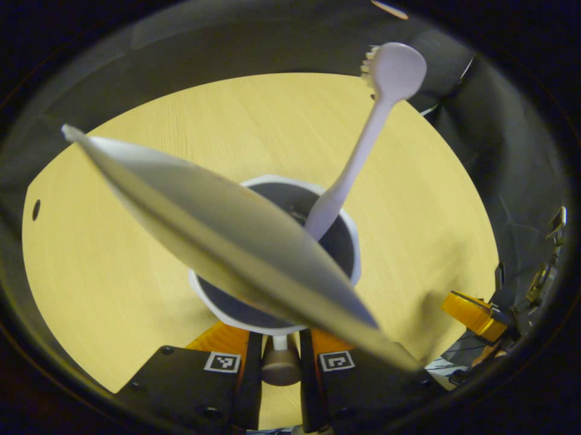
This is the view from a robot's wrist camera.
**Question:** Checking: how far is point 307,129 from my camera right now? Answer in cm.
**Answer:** roughly 30.9 centimetres

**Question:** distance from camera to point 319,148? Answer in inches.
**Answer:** roughly 11.7 inches

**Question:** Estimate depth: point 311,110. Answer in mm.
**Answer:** roughly 329 millimetres

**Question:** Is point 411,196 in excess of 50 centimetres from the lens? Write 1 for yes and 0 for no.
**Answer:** 0

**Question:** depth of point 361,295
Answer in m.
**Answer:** roughly 0.236 metres

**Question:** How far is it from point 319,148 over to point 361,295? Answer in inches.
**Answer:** roughly 10.4 inches

